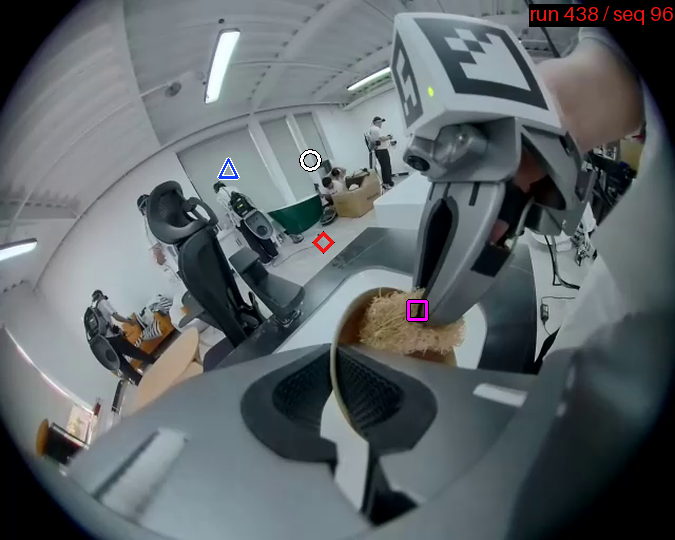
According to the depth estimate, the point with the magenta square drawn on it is 0.11 meters from the camera.
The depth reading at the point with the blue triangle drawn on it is 2.59 meters.
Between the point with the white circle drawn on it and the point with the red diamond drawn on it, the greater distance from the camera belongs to the point with the white circle drawn on it.
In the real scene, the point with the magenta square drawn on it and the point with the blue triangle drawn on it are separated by 3.87 meters, point to point.
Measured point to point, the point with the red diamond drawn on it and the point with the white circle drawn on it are 2.52 meters apart.
